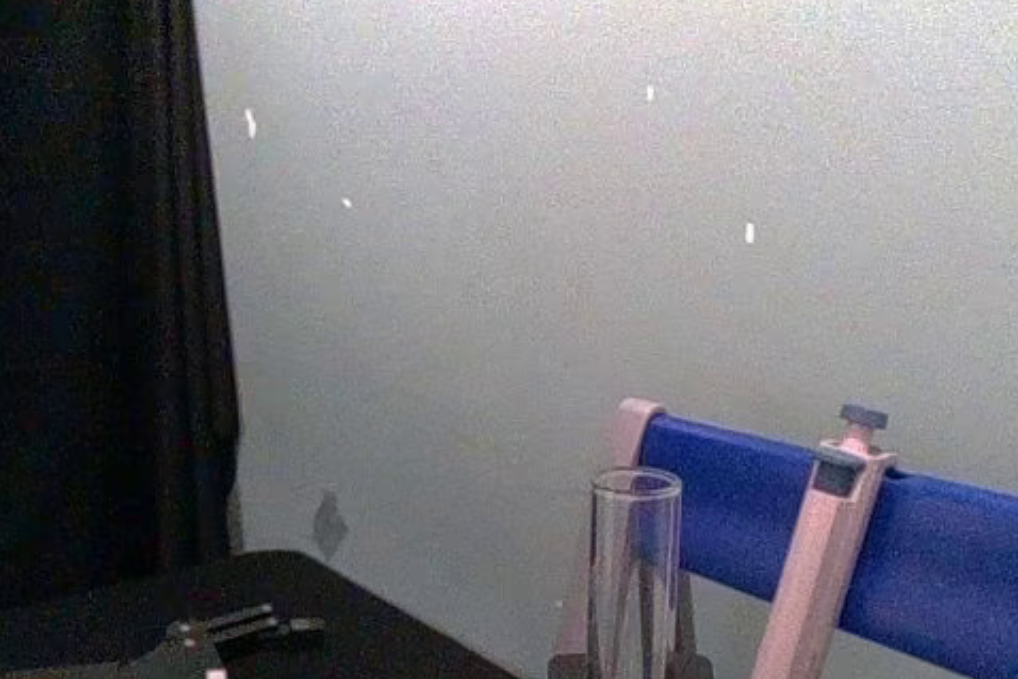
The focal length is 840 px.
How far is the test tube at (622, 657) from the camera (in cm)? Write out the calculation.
True size ≈ 1.4 cm
Opposite edges: (588, 656), (669, 659)
Size in the image = √((669 − 588)² + (659 − 656)²) = 81 px
Distance from the camera = focal length × true size ÷ size in the image = 840 × 1.4 ÷ 81 = 14.5 cm
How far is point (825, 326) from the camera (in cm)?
46.2
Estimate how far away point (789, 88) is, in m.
0.456
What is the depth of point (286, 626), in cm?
44.3
